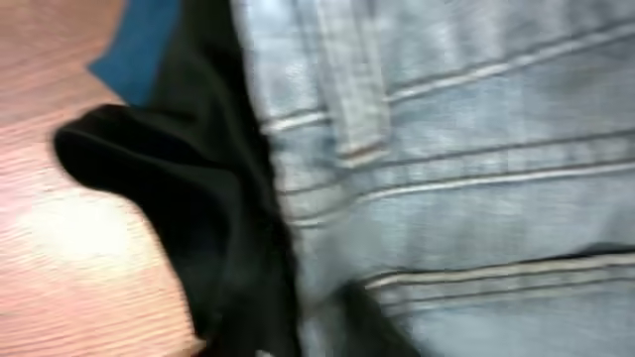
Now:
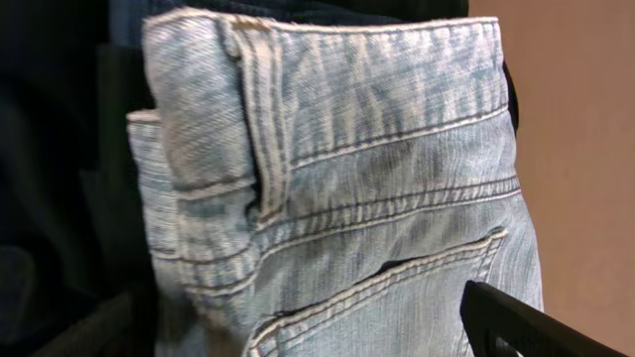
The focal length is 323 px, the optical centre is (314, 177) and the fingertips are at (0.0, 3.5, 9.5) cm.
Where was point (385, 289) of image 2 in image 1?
[595, 283]
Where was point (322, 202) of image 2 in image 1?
[454, 143]
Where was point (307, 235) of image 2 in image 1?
[431, 182]
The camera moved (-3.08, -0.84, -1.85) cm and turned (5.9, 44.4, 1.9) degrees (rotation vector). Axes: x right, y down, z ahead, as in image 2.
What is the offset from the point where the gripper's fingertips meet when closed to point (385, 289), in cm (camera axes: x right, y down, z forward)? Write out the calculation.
Same point in image 1: (595, 283)
Lens distortion: small
Without the rotation = (595, 283) rotated by (-5.9, -44.4, -1.9) degrees = (301, 287)
Disparity in x = 301 - 385 = -84 px
Pixels from centre = 301 - 314 = -13 px
Depth = (focal length * move right - pixels from centre * move ahead) / disparity = (323 * (-3.08) - (-13) * (-1.85)) / (-84) = (-994.84 - 24.05) / (-84) = -1018.89 / (-84) = 12.1 cm
Right of the camera = (x - centre x) * depth / focal length = (385 - 314) * 12.1 / 323 = 2.7 cm
Down from the camera = (y - centre y) * depth / focal length = (289 - 177) * 12.1 / 323 = 4.2 cm
Offset = (right, down, depth) - fingertips = (2.7, 4.2, 12.1) - (0.0, 3.5, 9.5) = (2.7, 0.7, 2.6) cm
Between the fingers? no
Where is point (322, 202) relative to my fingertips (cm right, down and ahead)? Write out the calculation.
Same point in image 1: (454, 143)
Lens distortion: small
Without the rotation = (454, 143) rotated by (-5.9, -44.4, -1.9) degrees = (189, 178)
Disparity in x = 189 - 322 = -133 px
Pixels from centre = 189 - 314 = -125 px
Depth = (focal length * move right - pixels from centre * move ahead) / disparity = (323 * (-3.08) - (-125) * (-1.85)) / (-133) = (-994.84 - 231.25) / (-133) = -1226.09 / (-133) = 9.2 cm
Right of the camera = (x - centre x) * depth / focal length = (322 - 314) * 9.2 / 323 = 0.2 cm
Down from the camera = (y - centre y) * depth / focal length = (202 - 177) * 9.2 / 323 = 0.7 cm
Offset = (right, down, depth) - fingertips = (0.2, 0.7, 9.2) - (0.0, 3.5, 9.5) = (0.2, -2.8, -0.3) cm
Between the fingers? no
